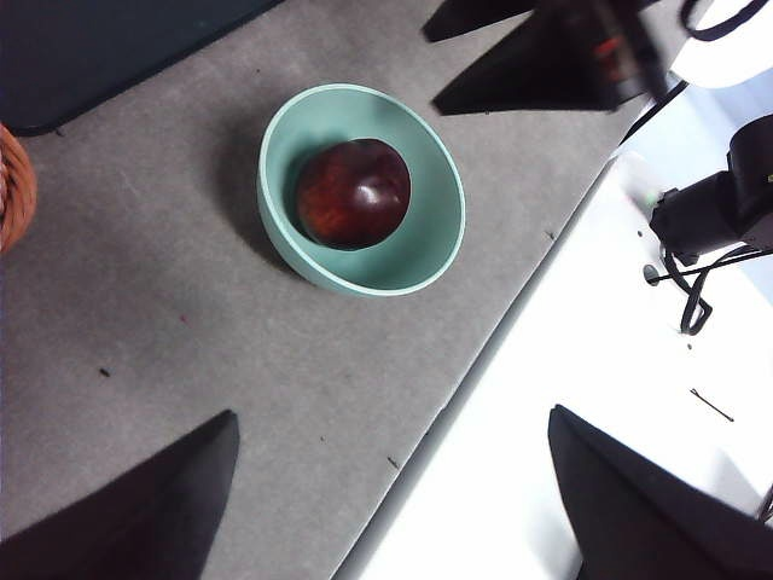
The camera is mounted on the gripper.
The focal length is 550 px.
Along where the gripper points, the separation between its tips and the bowl @ [362, 272] is 20.5 cm.
To reach the bowl @ [362, 272], the hand has to go left.
